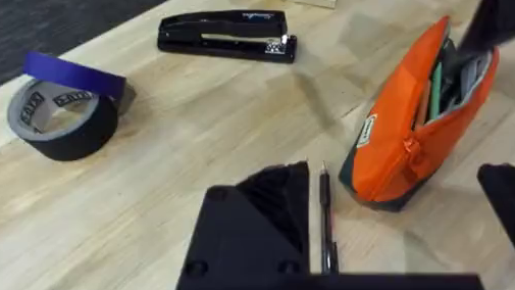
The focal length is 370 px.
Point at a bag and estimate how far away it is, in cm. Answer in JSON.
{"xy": [400, 150], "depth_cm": 33.5}
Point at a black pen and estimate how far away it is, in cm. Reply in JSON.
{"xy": [329, 247], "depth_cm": 37.5}
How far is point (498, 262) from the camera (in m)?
0.37
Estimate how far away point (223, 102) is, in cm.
46.3
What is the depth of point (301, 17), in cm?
53.6
